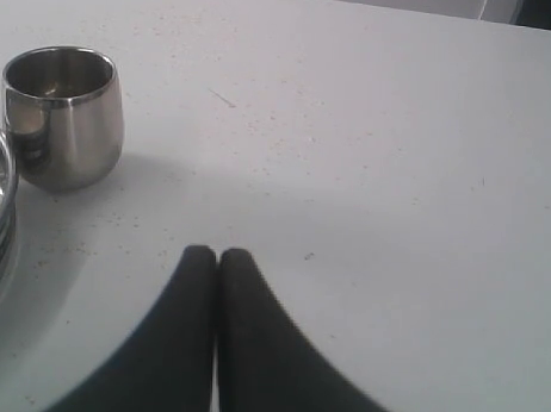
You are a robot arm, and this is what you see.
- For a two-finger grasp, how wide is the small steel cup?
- 2.9 in
